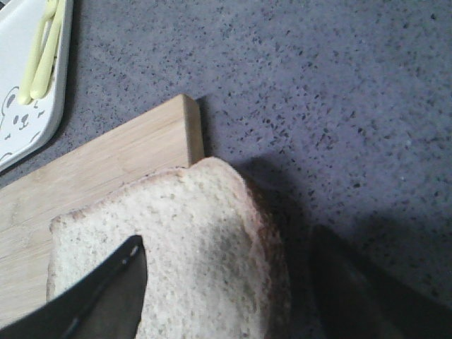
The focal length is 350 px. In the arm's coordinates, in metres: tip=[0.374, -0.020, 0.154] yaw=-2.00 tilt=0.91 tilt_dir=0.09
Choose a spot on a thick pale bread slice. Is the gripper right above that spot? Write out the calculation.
Thick pale bread slice: at (219, 280)
Going straight down, the gripper lands at: (265, 263)
Offset right in the image: about -0.021 m
Offset up in the image: about -0.005 m
Image right, in the arm's axes = (cos(yaw), sin(yaw)) = (cos(-2.00), sin(-2.00)) = (-0.416, -0.909)
Image up, in the arm's axes = (-sin(yaw), cos(yaw)) = (0.909, -0.416)
Move = offset right * image right + offset up * image up = -0.021 * (-0.416, -0.909) + (-0.005) * (0.909, -0.416) = (0.004, 0.021) m
New position = tip + move = (0.374, -0.020) + (0.004, 0.021) = (0.378, 0.001) m
Distance to move = sqrt(0.004^2 + 0.021^2) = 0.021 m
Lined up (within 0.02 m)? 0.021 >= 0.02, so no
